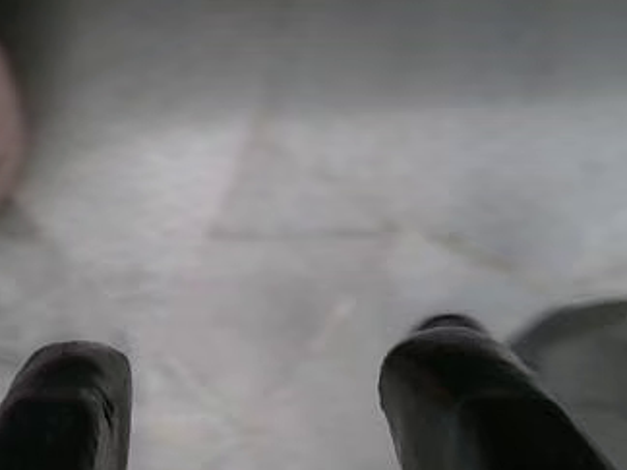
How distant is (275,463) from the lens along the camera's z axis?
1.967ft

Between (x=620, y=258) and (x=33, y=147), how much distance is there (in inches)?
17.63

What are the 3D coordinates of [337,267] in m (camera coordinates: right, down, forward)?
(0.017, 0.026, 0.608)

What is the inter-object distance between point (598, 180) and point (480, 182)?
0.276 feet

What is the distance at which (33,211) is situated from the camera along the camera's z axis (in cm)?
59.6

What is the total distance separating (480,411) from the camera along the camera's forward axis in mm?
74

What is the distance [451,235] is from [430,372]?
53.1 centimetres

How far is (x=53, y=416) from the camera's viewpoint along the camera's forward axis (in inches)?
2.65

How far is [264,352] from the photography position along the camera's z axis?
60.5 cm

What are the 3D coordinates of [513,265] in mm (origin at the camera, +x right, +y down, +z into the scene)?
(146, 24, 609)

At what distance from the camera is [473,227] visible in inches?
24.03

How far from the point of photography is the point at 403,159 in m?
0.610

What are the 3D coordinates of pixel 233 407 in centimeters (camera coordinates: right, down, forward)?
(-6.2, 13.4, 60.3)

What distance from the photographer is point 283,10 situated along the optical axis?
613 millimetres

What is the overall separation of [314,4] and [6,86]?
0.778 ft

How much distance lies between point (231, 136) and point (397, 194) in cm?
13.2

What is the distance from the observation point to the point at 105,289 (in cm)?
60.9

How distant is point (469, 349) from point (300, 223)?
0.519m
